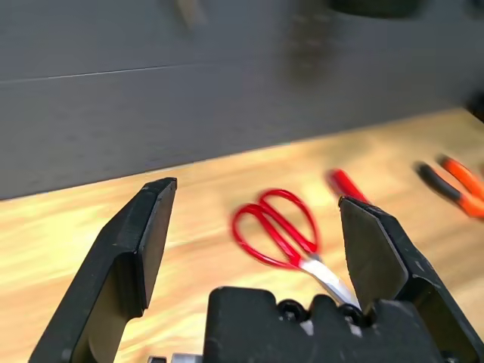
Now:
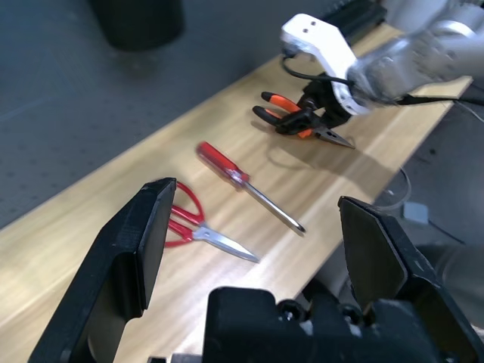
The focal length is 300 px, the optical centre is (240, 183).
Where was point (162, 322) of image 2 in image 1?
hidden
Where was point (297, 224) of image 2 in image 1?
hidden
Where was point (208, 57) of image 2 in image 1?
[379, 81]
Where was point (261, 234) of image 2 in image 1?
hidden
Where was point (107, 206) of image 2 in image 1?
[217, 196]
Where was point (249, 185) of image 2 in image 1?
hidden
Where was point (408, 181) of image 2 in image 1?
out of view
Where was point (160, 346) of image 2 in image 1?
out of view
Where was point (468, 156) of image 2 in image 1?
out of view
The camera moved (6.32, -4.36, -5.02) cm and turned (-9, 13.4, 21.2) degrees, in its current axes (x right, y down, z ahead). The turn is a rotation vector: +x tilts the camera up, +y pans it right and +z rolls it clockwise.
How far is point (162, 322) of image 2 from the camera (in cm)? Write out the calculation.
Same point in image 1: hidden, so can't triangulate
Depth by eye ≈ 30.4 cm
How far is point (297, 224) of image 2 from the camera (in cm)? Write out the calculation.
Same point in image 1: hidden, so can't triangulate
Depth by eye ≈ 35.5 cm
